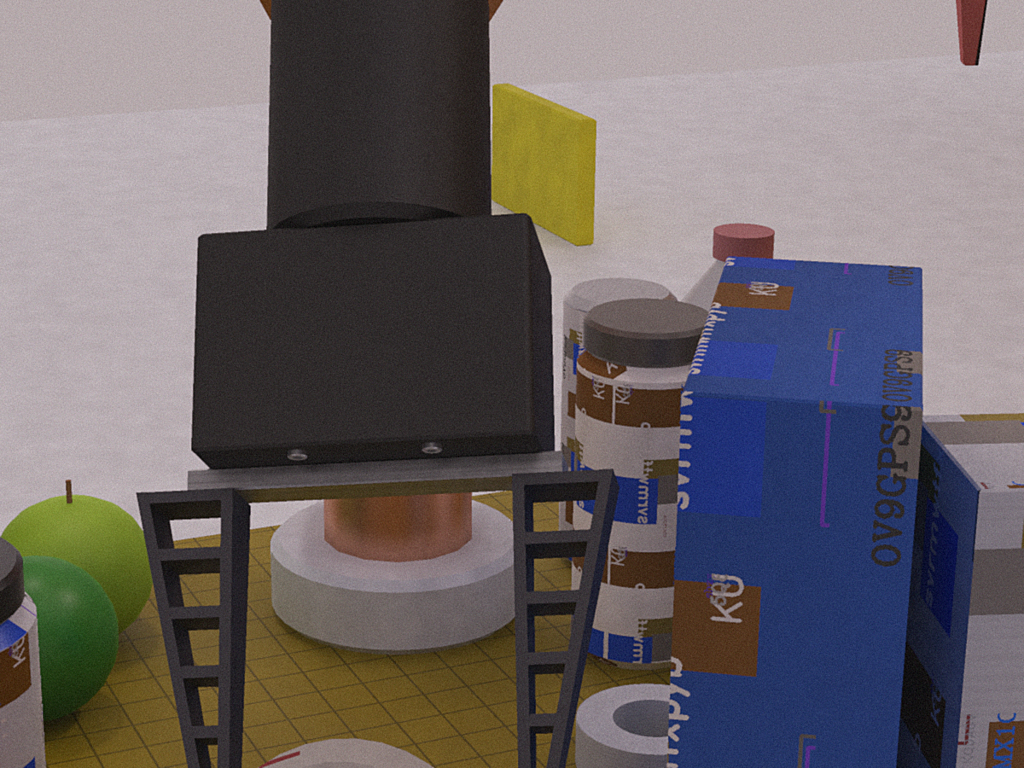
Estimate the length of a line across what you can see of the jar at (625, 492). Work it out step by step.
Actual size ≈ 15.7 cm
Opposite edges: (607, 664), (646, 299)
Size in pixels = √((646 - 607)² + (664 - 299)²) = 367 px
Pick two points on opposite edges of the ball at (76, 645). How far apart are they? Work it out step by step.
Actual size ≈ 5.7 cm
Opposite edges: (65, 561), (84, 703)
Size in pixels = √((84 - 65)² + (703 - 561)²) = 143 px
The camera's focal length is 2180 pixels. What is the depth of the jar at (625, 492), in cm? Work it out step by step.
Depth = focal length · actual size / size in pixels = 2180 · 15.7 / 367 = 93.3 cm
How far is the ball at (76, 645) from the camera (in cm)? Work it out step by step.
Depth = focal length · actual size / size in pixels = 2180 · 5.7 / 143 = 86.9 cm
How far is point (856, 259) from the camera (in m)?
4.17
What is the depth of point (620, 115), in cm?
548.3
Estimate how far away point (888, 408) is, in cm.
59.5
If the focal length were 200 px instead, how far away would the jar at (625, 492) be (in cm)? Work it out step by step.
Depth = focal length · actual size / size in pixels = 200 · 15.7 / 367 = 8.6 cm
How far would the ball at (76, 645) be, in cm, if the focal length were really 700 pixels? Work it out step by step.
Depth = focal length · actual size / size in pixels = 700 · 5.7 / 143 = 27.9 cm
